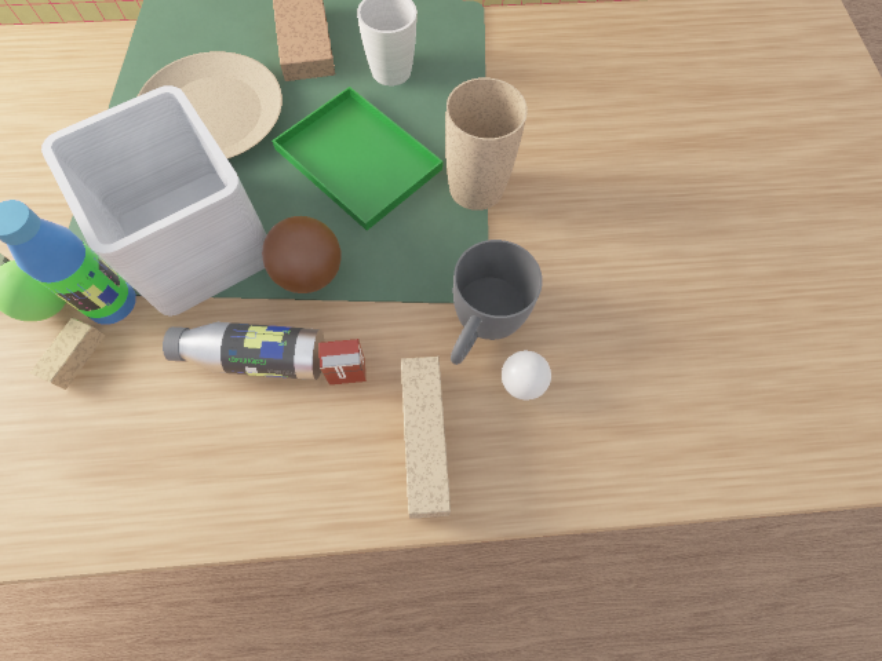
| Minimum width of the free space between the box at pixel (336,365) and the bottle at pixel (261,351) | 0.2 inches |
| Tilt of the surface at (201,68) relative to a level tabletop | 24 degrees |
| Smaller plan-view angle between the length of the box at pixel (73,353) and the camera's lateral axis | 67 degrees |
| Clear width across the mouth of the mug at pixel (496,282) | 2.8 inches |
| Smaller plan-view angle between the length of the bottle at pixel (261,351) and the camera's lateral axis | 4 degrees |
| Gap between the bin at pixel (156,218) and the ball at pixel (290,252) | 0.2 inches |
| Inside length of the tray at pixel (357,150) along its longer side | 5.6 inches |
